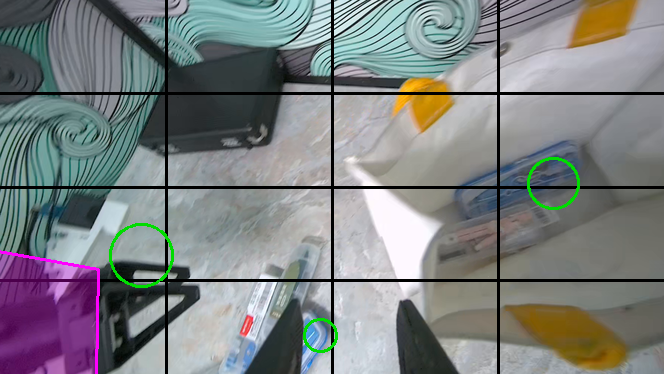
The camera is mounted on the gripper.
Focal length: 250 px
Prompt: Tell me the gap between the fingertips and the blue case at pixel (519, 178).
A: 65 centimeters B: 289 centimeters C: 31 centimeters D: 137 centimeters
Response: C: 31 centimeters

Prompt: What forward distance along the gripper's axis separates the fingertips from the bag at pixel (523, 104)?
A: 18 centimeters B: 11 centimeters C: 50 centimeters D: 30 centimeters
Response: A: 18 centimeters

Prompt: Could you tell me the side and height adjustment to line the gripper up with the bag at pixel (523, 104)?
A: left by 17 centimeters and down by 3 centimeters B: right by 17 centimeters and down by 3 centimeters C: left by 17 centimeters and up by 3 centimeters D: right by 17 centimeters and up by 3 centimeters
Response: D: right by 17 centimeters and up by 3 centimeters

